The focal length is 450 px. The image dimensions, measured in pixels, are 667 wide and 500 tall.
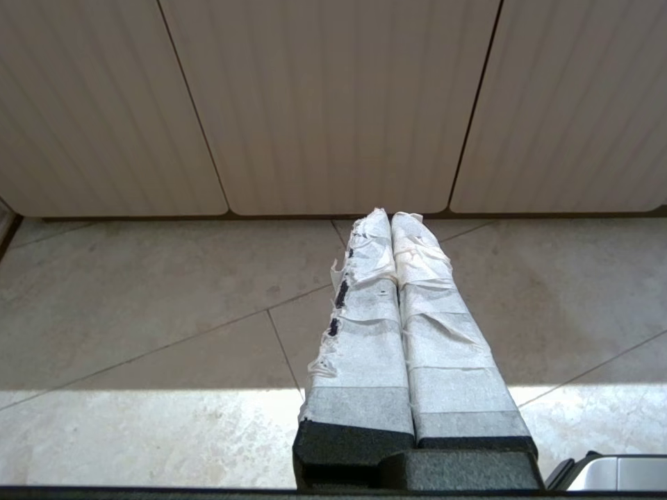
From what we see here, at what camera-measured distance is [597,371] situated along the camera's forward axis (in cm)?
74.7

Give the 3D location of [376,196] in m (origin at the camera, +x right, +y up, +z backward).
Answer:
(0.083, 0.101, -0.861)

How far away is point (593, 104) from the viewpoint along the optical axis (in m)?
0.677

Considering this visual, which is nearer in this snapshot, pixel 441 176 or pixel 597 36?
pixel 597 36

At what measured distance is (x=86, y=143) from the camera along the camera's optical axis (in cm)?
76.0

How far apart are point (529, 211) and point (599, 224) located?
170mm

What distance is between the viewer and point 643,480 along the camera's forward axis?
1.379 ft

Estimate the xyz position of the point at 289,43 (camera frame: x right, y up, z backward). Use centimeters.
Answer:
(-5.8, 27.5, -60.6)

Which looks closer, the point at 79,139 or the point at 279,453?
the point at 279,453

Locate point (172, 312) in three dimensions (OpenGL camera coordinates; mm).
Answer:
(-298, -116, -850)

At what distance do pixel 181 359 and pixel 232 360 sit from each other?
0.089 m

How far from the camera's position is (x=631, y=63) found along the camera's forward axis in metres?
0.618

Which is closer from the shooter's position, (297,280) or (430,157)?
(430,157)

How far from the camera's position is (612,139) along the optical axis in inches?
28.88

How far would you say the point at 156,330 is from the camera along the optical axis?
828 mm

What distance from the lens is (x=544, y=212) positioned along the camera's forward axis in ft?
2.973

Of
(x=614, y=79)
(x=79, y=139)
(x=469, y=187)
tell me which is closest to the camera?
(x=614, y=79)

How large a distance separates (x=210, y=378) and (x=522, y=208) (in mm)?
673

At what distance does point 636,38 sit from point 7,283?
1140 millimetres

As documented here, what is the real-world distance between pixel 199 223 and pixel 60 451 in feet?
1.554

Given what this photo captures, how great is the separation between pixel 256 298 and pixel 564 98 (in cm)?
62.1

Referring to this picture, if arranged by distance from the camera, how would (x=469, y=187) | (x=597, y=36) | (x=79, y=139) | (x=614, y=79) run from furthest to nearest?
(x=469, y=187)
(x=79, y=139)
(x=614, y=79)
(x=597, y=36)

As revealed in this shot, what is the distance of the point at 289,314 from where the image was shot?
83.8 centimetres
